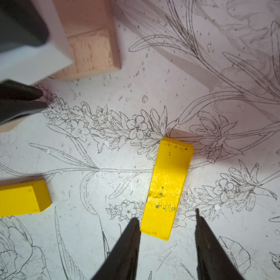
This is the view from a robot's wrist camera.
farther from viewpoint the spot at column 198, row 255 vs the spot at column 204, row 151 = spot at column 204, row 151
range delta the yellow wooden bar at column 167, row 184 minus the spot at column 129, row 233 (cm) = 5.9
the spot at column 82, row 18 distance to camera (cm) = 13.9
